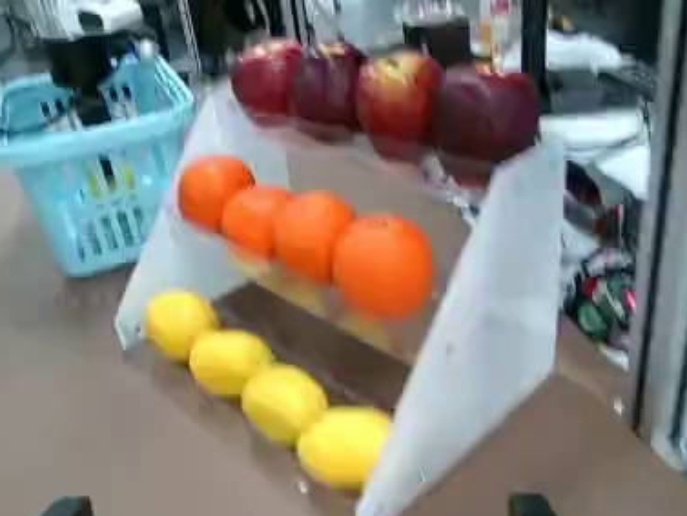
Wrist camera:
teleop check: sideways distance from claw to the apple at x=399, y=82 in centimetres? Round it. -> Right by 5 cm.
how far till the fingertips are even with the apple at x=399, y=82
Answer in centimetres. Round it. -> 38 cm.
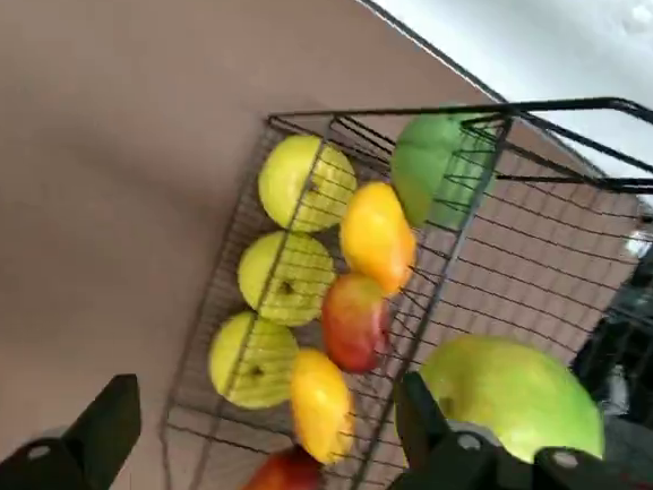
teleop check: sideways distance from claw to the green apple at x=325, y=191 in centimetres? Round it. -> Right by 4 cm.
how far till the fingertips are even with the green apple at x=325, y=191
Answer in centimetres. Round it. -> 33 cm.
